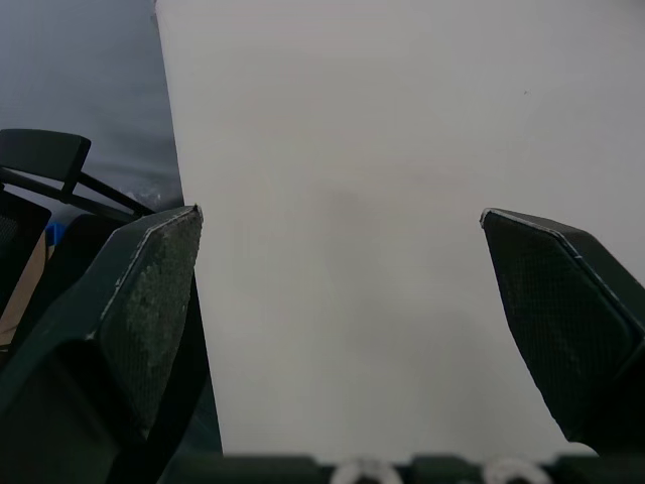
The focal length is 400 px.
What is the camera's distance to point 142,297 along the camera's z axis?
0.06m

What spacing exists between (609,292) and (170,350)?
74 millimetres

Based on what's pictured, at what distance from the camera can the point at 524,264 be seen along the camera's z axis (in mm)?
80

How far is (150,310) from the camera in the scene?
0.216ft

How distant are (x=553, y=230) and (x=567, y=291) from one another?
0.041 feet

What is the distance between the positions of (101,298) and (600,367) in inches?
2.96

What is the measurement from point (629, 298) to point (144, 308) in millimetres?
75

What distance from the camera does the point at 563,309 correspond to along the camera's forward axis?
0.07m

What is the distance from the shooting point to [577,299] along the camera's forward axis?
0.06 meters

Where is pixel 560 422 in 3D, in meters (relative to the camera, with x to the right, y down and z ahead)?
(0.041, 0.031, 0.068)

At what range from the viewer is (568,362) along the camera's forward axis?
0.07 meters

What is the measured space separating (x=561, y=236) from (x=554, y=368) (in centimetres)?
2.4

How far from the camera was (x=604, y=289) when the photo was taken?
6.0 centimetres

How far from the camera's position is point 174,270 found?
7.7 centimetres

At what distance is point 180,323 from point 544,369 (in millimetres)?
70

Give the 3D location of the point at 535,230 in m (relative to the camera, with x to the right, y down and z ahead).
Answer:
(0.041, -0.002, 0.077)

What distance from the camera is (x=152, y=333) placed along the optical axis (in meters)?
0.07

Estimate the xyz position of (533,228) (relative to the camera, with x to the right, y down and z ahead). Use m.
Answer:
(0.041, -0.002, 0.078)
